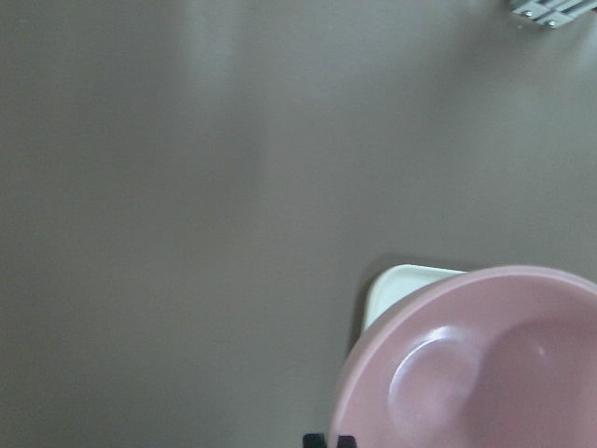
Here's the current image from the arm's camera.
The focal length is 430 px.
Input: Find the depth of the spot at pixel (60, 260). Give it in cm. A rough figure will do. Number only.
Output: 30
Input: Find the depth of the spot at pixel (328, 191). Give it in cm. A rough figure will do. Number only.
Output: 37
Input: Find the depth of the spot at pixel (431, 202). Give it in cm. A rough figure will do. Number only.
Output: 41
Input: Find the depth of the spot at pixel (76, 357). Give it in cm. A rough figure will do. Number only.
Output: 30
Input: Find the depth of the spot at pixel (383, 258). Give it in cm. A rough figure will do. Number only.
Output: 39
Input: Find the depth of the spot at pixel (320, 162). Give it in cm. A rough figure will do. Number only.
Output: 37
